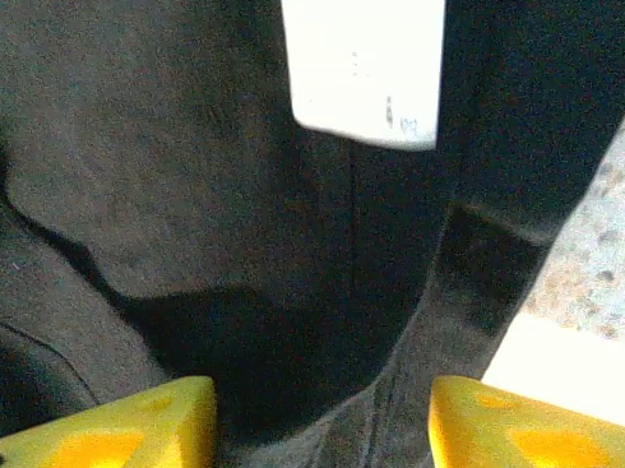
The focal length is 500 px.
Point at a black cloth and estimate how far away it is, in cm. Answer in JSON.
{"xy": [130, 223], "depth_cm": 11.0}
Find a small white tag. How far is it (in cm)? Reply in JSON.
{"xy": [362, 24], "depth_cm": 7.8}
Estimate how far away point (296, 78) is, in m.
0.086
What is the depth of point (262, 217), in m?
0.101
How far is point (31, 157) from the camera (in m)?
0.111
